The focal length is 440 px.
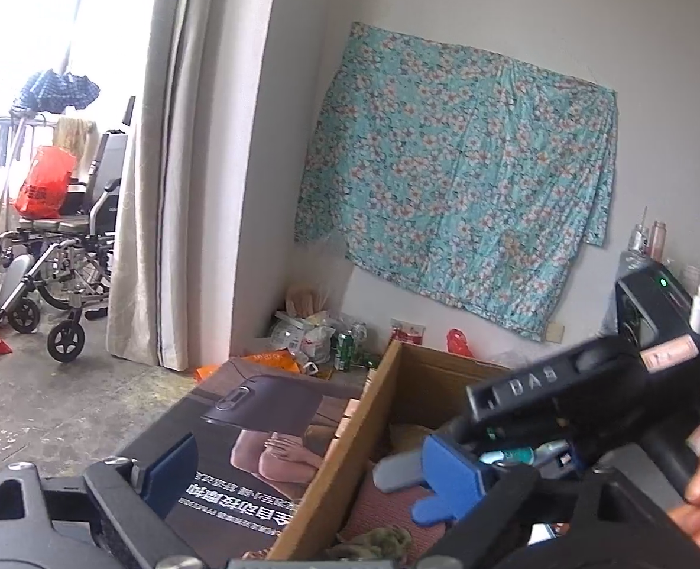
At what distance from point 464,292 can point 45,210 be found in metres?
1.950

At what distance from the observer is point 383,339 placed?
215.1cm

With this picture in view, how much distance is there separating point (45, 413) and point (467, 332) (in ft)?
5.867

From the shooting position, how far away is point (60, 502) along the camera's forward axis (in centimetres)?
7.2

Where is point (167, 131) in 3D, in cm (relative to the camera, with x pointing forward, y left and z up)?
(146.1, 64.7, 57.5)

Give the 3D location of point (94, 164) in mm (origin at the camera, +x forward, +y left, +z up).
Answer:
(2007, 1312, 667)

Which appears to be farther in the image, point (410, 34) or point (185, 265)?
point (410, 34)

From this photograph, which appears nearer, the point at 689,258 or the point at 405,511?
the point at 405,511

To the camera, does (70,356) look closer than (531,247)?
Yes

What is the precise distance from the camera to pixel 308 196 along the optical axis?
6.926ft

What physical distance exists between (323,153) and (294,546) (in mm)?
2012

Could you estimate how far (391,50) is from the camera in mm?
1914

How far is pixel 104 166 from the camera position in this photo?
6.516 feet

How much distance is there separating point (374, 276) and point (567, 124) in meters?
1.178

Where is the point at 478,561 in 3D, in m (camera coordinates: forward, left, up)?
(0.058, -0.021, -0.043)

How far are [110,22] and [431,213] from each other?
2.302 m

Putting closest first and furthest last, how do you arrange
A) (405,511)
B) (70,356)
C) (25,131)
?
1. (405,511)
2. (70,356)
3. (25,131)

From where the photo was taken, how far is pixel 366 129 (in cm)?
198.4

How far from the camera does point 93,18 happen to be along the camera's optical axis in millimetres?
2194

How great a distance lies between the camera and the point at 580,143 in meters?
1.781

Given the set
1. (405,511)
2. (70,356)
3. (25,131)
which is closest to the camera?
(405,511)

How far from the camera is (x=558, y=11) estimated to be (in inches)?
66.29

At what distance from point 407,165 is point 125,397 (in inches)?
59.77
